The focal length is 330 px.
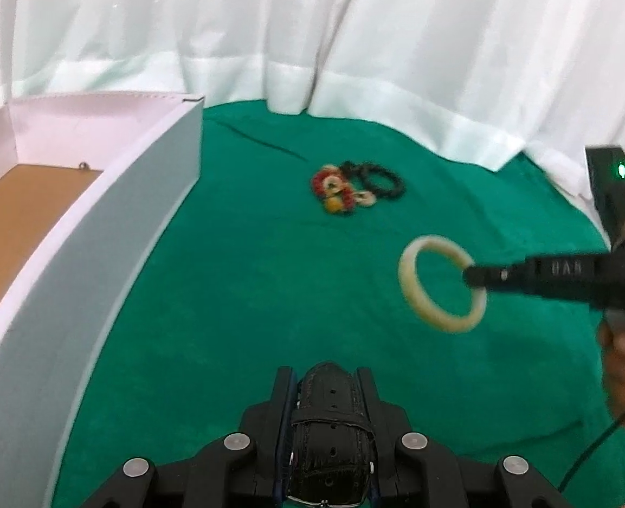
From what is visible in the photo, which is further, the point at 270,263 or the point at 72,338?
the point at 270,263

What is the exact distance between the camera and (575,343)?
1.027ft

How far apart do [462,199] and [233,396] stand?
0.403 meters

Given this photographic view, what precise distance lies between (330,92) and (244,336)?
461 millimetres

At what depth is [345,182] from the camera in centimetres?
40.5

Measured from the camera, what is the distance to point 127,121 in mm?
299

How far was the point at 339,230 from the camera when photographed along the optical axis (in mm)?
349

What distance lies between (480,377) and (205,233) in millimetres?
284

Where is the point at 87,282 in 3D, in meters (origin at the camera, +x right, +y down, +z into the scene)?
(-0.137, 0.013, 0.170)

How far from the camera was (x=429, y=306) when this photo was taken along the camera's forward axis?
206 mm

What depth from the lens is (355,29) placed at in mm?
458

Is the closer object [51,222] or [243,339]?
[243,339]

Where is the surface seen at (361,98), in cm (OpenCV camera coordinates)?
(8.7, -28.4, 56.0)

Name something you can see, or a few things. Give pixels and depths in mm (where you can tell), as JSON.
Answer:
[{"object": "green cloth", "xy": [227, 280], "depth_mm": 270}, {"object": "black watch", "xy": [330, 448], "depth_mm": 69}, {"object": "white curtain", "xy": [271, 14], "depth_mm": 450}, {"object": "bangle", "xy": [433, 285]}, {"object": "white box", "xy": [70, 280], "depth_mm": 151}]

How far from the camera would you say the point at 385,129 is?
564 mm

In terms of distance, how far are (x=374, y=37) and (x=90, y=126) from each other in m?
0.448

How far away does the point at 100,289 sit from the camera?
0.190 meters

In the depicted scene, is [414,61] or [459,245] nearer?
[459,245]
